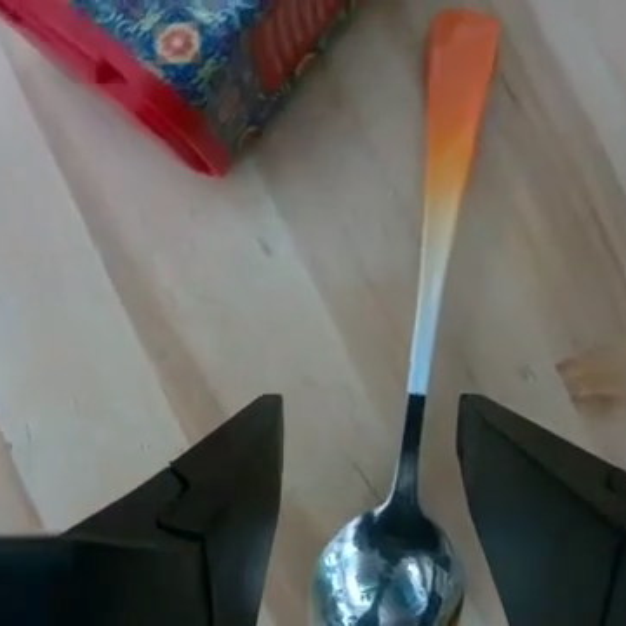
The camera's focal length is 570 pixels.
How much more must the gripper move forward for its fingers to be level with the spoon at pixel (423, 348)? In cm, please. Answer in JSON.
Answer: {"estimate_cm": 2.6}
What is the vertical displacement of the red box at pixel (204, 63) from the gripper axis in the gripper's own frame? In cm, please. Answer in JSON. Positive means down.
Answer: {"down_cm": -6.4}
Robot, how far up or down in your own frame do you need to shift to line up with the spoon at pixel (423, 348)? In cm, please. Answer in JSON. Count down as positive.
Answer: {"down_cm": -0.3}
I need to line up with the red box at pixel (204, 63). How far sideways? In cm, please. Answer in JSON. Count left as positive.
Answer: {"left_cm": 3.1}
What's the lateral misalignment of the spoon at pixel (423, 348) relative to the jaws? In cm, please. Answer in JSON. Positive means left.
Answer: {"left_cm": -1.3}
